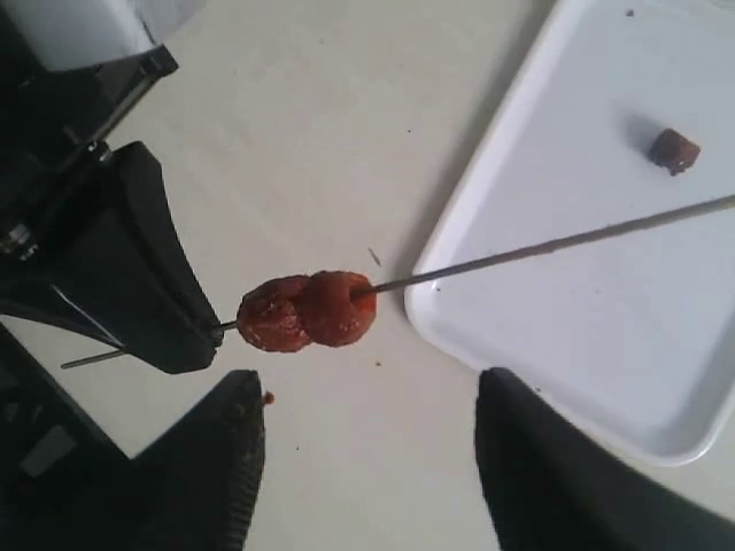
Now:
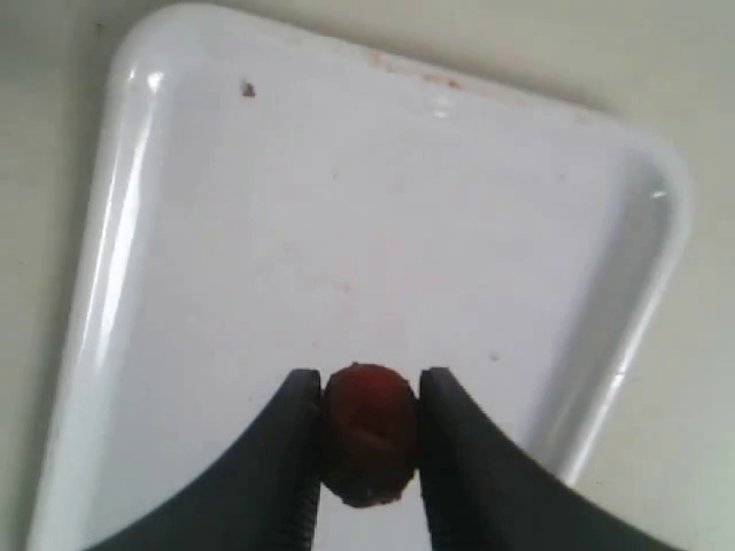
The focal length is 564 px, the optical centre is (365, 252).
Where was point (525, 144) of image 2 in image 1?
out of view
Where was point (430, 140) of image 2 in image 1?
[730, 66]
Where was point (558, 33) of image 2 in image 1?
out of view
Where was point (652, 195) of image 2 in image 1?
out of view
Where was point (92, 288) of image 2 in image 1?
[503, 126]
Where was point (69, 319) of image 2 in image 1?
[484, 142]
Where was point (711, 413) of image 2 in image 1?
out of view
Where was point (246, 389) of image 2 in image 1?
[580, 204]
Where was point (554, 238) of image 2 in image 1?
out of view
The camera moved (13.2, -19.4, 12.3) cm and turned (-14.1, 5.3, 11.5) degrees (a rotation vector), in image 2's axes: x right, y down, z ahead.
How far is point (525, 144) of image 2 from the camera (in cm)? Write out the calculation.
Match in image 1: out of view, so can't triangulate
Depth ~ 19.5 cm
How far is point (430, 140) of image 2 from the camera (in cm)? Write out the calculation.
Match in image 1: (730, 66)
Lens distortion: small
Without the rotation = (730, 66) rotated by (14.1, -5.3, -11.5) degrees = (642, -163)
Disparity in y = -163 - 140 = -303 px
Pixels from centre = -163 - 252 = -415 px
Depth = (focal length * move down - pixels from centre * move ahead) / disparity = (564 * (-19.4) - (-415) * 12.3) / (-303) = (-10941.6 - (-5104.5)) / (-303) = -5837.1 / (-303) = 19.3 cm
